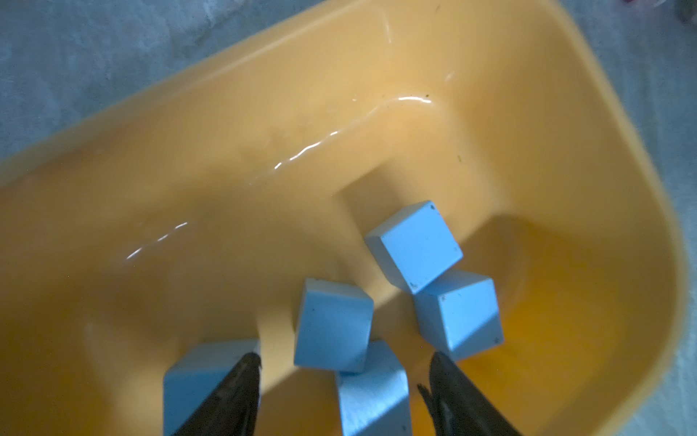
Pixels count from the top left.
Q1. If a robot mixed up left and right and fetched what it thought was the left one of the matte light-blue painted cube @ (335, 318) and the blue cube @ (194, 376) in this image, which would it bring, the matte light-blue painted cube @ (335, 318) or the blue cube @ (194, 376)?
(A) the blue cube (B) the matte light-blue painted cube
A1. (B) the matte light-blue painted cube

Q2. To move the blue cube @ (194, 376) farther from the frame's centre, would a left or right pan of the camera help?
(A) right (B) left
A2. (A) right

